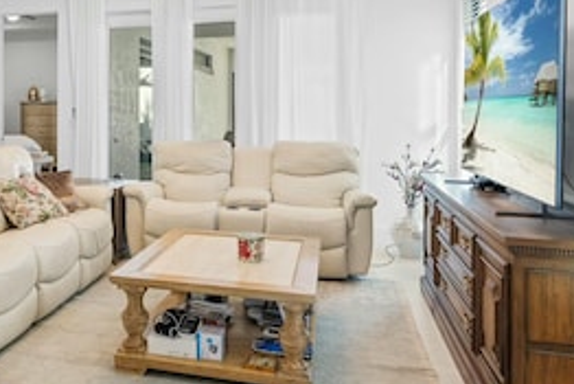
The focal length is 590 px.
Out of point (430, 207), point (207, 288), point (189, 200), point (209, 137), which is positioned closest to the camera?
point (207, 288)

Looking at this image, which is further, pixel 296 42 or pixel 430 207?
pixel 296 42

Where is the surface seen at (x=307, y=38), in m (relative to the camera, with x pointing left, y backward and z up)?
(-0.16, -5.61, 1.47)

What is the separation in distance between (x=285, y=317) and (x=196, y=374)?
0.49 meters

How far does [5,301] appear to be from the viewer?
8.79 ft

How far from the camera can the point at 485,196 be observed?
3297 millimetres

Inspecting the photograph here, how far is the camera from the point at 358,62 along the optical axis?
559 centimetres

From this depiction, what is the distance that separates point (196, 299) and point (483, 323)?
53.0 inches

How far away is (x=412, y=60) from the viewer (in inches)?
223

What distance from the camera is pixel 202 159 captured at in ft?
16.4

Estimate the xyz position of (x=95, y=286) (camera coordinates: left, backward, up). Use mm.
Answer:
(1330, -3935, -646)

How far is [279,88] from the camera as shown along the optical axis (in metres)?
5.67

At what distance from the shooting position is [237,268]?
2.93m

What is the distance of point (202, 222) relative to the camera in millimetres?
4456

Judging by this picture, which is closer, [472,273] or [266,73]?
[472,273]

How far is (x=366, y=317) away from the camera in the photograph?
3.79 meters

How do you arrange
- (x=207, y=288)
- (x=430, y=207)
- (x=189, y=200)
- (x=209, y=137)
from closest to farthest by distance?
(x=207, y=288), (x=430, y=207), (x=189, y=200), (x=209, y=137)

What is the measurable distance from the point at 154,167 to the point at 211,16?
1.75 m

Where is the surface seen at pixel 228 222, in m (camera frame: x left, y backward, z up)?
(0.47, -4.48, -0.22)

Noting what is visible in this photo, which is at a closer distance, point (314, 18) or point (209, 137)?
point (314, 18)

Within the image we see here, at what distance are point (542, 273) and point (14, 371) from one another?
2.18 meters

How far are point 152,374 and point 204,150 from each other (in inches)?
101

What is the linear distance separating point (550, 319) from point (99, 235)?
273 centimetres
